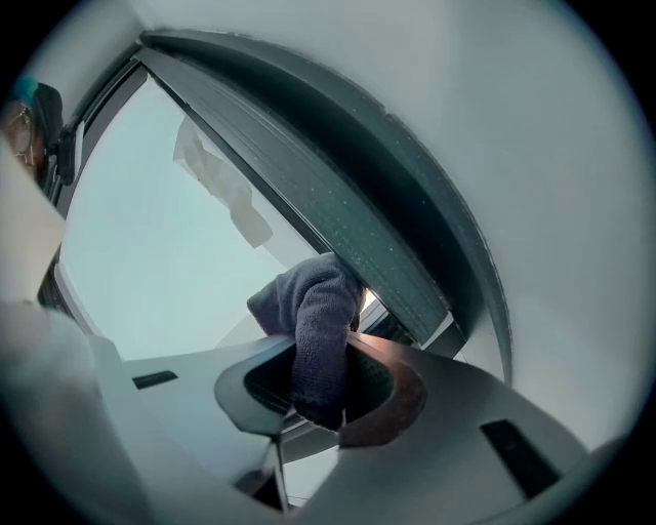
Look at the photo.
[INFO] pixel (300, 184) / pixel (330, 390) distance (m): 0.115
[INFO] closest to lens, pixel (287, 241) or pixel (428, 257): pixel (428, 257)
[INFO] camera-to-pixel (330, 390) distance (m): 0.072
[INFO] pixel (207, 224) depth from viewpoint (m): 0.235
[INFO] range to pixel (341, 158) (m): 0.077
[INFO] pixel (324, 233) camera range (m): 0.079
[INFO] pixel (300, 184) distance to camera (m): 0.077
